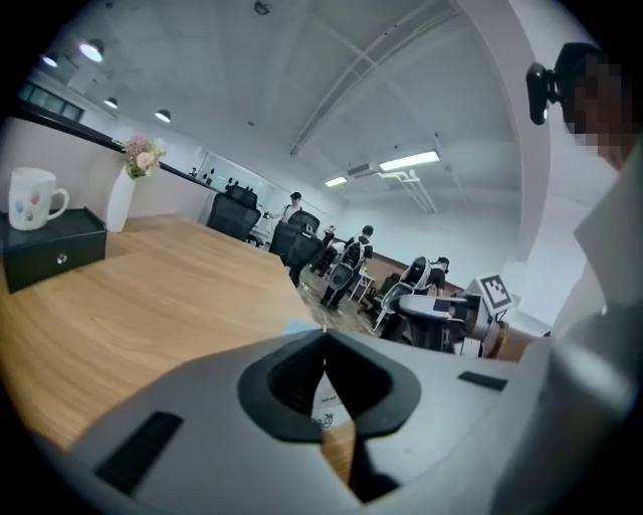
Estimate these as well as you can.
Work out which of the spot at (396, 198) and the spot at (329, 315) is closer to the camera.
spot at (329, 315)
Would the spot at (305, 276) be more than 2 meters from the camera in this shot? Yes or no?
yes
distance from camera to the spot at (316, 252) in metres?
1.55
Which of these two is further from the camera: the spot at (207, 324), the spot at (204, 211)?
spot at (204, 211)
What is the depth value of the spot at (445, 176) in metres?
2.25
